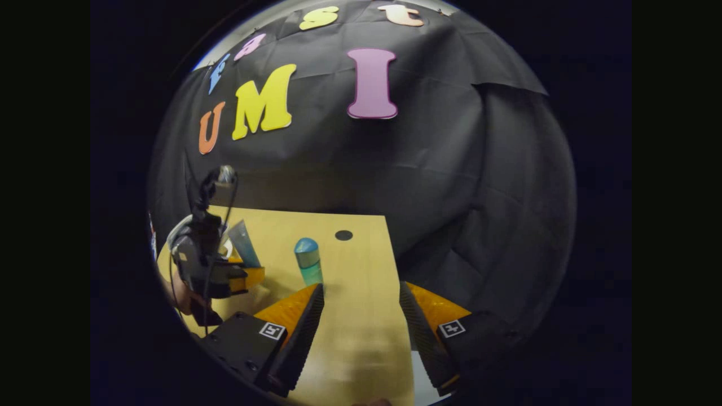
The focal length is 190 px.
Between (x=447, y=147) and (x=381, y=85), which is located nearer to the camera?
(x=381, y=85)

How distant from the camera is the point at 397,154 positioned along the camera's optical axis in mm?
570

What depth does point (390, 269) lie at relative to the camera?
40.1 cm

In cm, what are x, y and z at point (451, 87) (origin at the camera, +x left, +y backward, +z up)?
(-33.4, -45.6, 51.1)

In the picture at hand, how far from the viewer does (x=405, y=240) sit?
0.730m

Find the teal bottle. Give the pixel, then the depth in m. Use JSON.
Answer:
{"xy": [308, 260], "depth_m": 0.250}

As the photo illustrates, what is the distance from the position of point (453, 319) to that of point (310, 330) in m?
0.091

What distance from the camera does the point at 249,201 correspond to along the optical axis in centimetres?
68.3

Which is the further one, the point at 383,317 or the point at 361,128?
the point at 361,128

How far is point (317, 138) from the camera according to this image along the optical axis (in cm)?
54.0

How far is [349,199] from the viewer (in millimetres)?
651

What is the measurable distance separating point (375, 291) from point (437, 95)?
2.345 ft

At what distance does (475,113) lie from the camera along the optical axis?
50.3 cm

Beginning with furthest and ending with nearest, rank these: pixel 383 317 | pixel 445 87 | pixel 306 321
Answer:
1. pixel 445 87
2. pixel 383 317
3. pixel 306 321

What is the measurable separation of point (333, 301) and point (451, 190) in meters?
0.597

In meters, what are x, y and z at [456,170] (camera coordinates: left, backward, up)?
(-0.353, -0.594, 0.154)

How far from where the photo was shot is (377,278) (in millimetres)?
371

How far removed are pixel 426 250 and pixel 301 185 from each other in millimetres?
637
